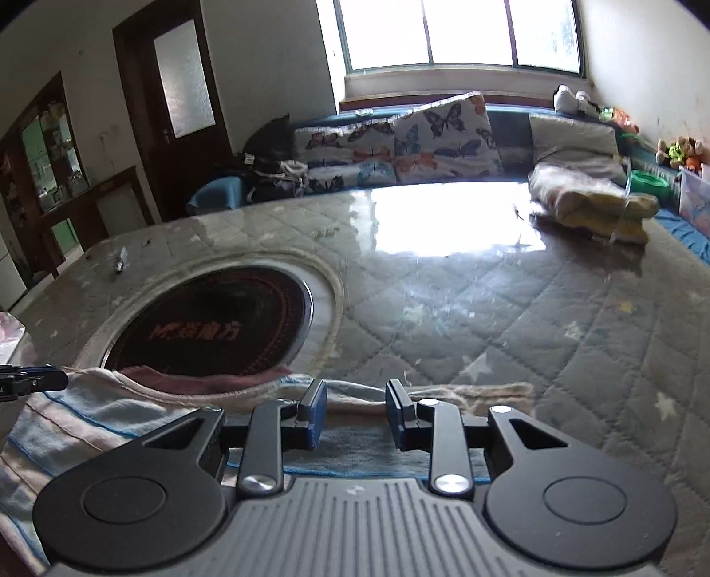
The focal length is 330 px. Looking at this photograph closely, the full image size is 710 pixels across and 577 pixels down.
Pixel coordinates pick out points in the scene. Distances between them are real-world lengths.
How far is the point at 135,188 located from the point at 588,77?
4010mm

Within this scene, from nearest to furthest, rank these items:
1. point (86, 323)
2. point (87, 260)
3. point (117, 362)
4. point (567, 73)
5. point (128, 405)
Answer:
point (128, 405) → point (117, 362) → point (86, 323) → point (87, 260) → point (567, 73)

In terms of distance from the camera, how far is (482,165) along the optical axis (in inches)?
62.49

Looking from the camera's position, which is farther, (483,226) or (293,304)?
(483,226)

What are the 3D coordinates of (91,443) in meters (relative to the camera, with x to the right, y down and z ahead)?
(-0.199, 0.102, 0.173)

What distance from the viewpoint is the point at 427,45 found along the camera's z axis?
2008 mm

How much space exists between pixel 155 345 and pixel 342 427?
0.747ft

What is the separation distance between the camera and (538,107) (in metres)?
1.724

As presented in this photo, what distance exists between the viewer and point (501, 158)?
163.3cm

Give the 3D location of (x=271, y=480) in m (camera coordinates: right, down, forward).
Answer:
(-0.016, 0.033, 0.056)

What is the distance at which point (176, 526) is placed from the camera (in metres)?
0.038

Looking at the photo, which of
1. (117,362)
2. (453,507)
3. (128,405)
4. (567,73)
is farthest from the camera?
(567,73)

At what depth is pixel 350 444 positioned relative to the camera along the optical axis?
6.44 inches

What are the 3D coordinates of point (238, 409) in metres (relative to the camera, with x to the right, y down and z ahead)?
(-0.074, 0.066, 0.196)

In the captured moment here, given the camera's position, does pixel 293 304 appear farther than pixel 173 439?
Yes

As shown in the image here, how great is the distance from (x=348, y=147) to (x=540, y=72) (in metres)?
1.873

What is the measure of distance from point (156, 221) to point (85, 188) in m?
0.911

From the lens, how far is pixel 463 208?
423 millimetres

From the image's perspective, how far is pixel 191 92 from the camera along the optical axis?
2064 mm

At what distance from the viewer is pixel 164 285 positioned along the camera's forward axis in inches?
15.13

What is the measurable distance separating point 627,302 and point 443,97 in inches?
88.77

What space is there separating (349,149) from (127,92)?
6.549ft

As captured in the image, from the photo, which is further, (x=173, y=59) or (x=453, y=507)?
(x=173, y=59)
